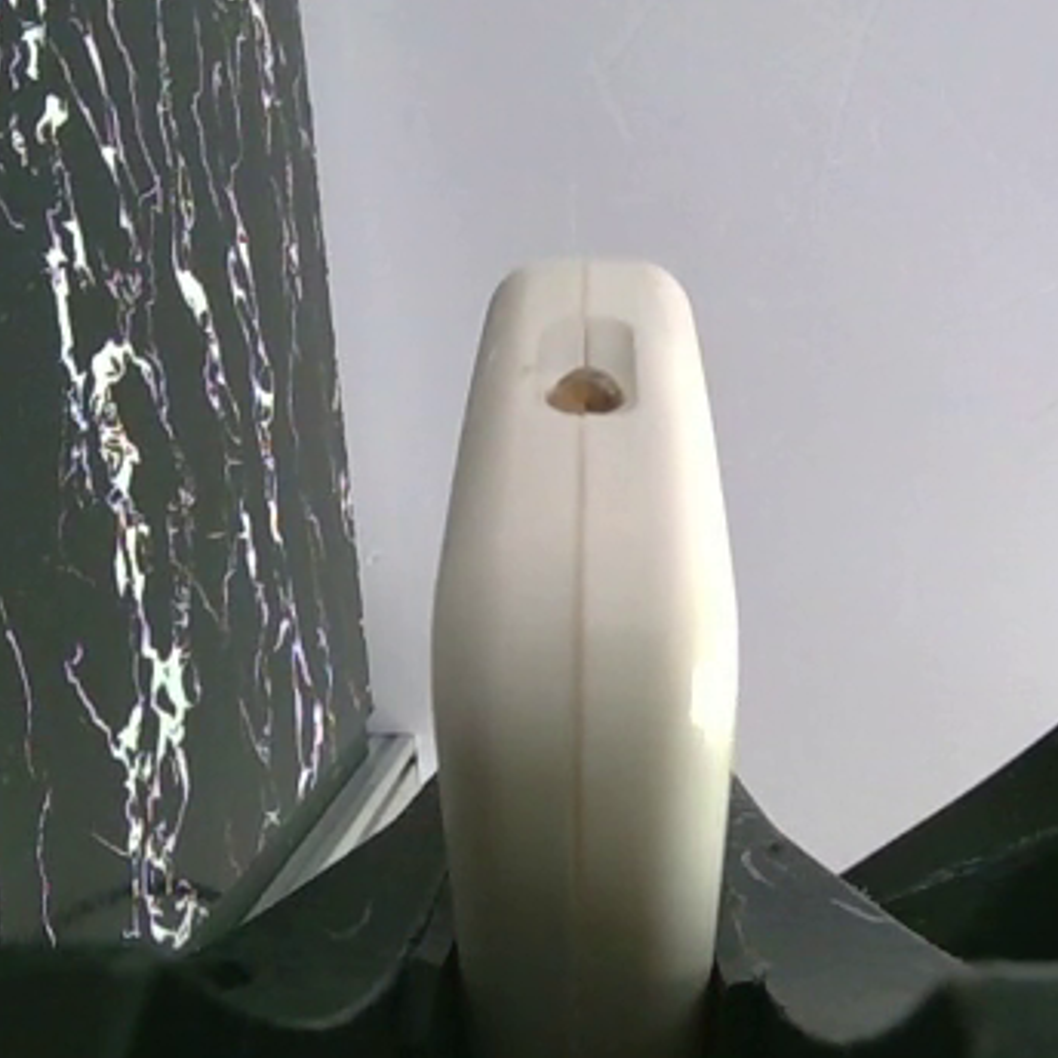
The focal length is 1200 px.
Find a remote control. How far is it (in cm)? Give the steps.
Pixel: (579, 558)
Edges: (438, 761), (733, 761)
Size in pixels = 733 − 438 = 295 px
Real size ≈ 1.8 cm
Distance from the camera = focal length × real size ÷ size in pixels = 1200 × 1.8 ÷ 295 = 7.3 cm
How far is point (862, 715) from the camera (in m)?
0.74
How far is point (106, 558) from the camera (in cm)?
39.1
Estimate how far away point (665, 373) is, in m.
0.08
